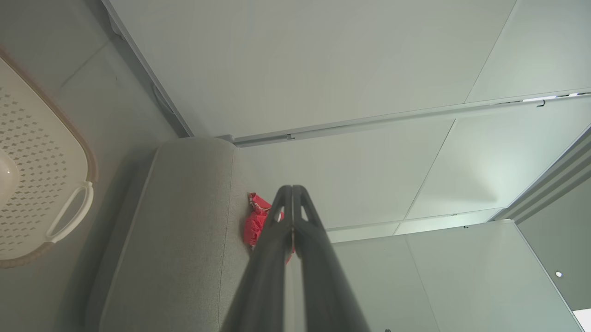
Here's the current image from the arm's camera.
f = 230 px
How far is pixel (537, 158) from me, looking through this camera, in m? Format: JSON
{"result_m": 1.144}
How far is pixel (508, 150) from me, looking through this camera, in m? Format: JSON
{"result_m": 1.107}
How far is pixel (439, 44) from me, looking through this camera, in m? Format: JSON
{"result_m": 0.716}
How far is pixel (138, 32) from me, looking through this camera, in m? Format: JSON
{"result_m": 0.617}
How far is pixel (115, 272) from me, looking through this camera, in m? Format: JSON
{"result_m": 0.422}
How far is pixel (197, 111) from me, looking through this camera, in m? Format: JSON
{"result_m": 0.846}
